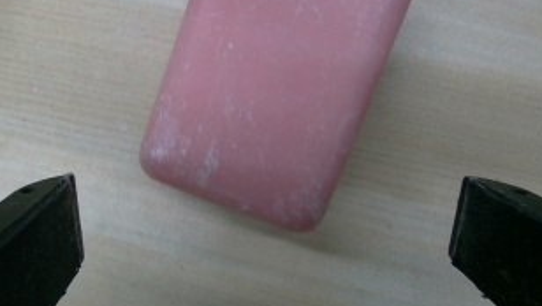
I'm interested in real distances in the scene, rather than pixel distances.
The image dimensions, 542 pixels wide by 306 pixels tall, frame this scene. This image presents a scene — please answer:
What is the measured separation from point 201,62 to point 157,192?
57mm

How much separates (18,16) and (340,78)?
0.381 ft

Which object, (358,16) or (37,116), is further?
(37,116)

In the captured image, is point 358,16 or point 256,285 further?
point 256,285

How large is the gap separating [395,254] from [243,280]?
0.052 m

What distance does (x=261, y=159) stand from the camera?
0.095 meters

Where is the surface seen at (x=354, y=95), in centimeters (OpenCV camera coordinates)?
(2.0, -1.4, 9.4)

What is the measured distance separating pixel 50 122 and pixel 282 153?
9.1 centimetres

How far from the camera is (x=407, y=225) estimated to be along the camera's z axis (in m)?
0.129

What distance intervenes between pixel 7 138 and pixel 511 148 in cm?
17.1

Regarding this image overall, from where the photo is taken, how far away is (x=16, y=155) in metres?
0.133

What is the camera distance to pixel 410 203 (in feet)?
0.421

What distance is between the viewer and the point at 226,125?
9.5cm

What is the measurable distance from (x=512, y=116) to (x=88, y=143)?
13.9 centimetres

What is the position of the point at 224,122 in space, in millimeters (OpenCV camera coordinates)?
(-12, -8, 95)

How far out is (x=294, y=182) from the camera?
3.76 inches

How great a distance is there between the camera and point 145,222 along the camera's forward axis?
0.133 m

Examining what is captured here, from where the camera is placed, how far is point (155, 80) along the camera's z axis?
12.8cm

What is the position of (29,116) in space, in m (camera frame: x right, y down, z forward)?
(-0.088, -0.013, 0.131)

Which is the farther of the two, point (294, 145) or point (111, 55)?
point (111, 55)

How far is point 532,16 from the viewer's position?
4.84 inches
